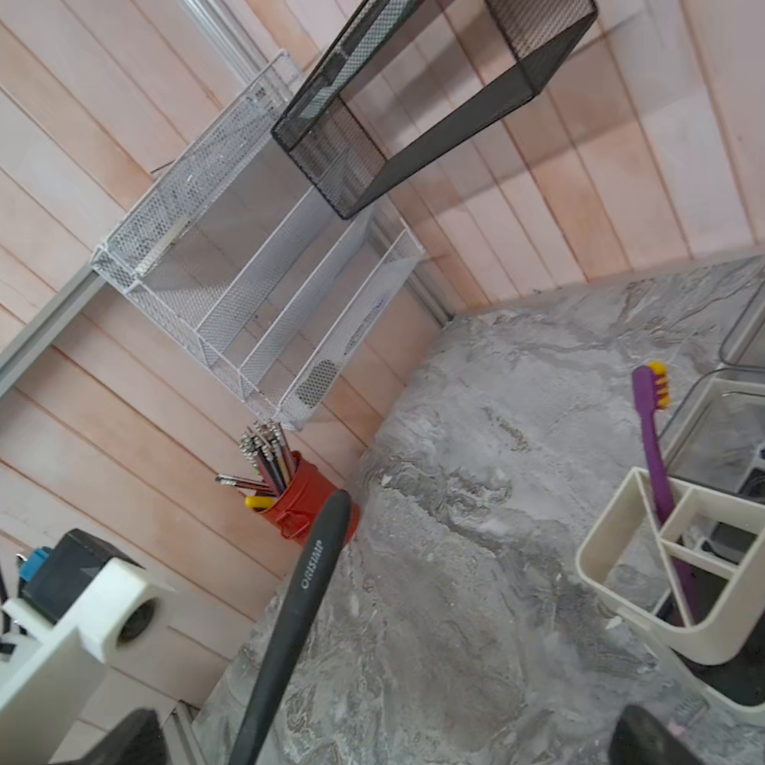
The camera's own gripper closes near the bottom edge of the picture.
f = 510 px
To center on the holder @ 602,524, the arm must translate right.
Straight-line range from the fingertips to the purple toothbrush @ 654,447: twenty-five centimetres.
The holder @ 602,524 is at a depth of thirty-one centimetres.
